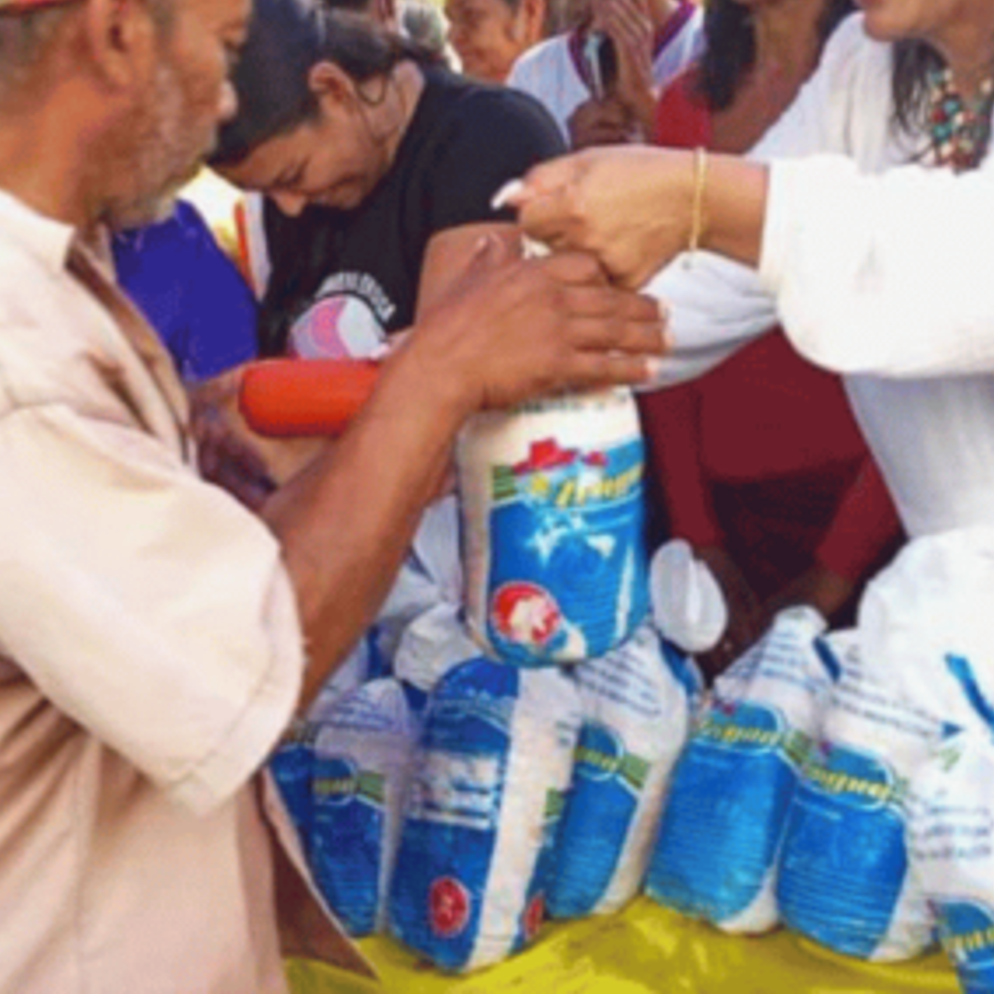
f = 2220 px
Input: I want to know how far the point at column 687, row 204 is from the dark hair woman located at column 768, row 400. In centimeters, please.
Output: 86.0
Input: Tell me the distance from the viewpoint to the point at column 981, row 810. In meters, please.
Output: 1.440
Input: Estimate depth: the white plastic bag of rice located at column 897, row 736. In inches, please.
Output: 60.6
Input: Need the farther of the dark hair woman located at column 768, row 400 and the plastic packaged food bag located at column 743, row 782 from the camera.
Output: dark hair woman
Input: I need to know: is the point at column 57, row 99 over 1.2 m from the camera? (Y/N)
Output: Y
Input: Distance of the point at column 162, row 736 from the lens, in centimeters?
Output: 132.7
